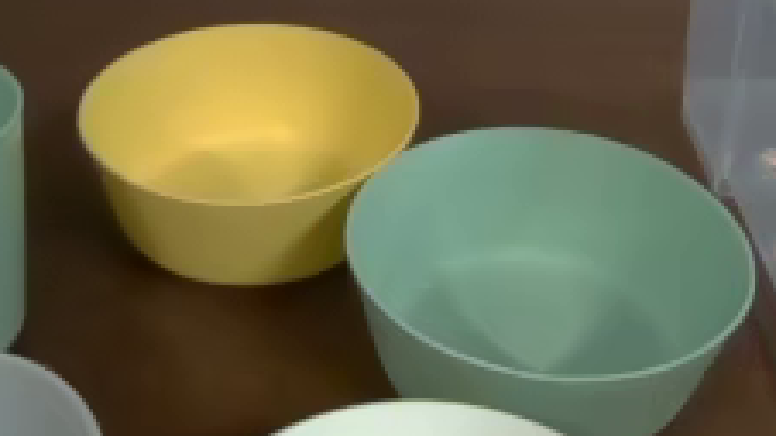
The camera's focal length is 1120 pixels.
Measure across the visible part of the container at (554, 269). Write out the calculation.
Physical span ≈ 11.6 cm
Edges: (352, 224), (732, 332)
Apparent span = √((732 − 352)² + (332 − 224)²) = 395 px
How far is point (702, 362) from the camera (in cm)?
29.9
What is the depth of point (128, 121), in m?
0.410
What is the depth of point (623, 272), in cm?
37.6
